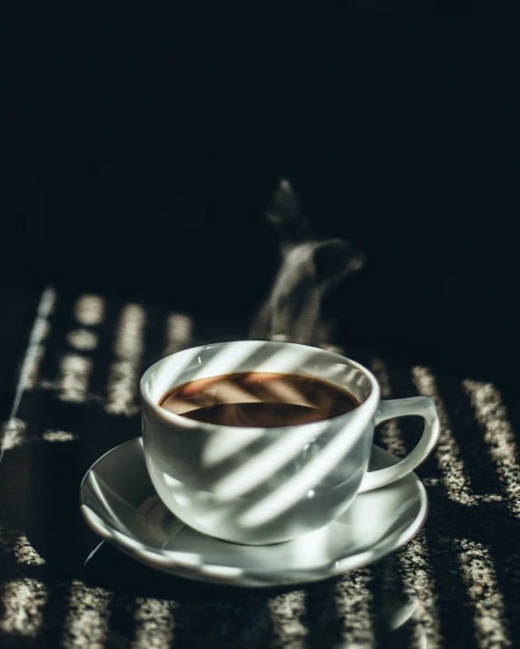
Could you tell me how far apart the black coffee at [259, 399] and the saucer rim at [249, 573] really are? I'd say 9.8cm.
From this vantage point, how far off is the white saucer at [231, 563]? Close to 38.3cm.
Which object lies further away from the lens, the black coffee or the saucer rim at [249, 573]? That would be the black coffee.
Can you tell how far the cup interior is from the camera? Roughly 45.8cm from the viewpoint.
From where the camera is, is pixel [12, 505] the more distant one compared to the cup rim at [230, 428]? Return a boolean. True
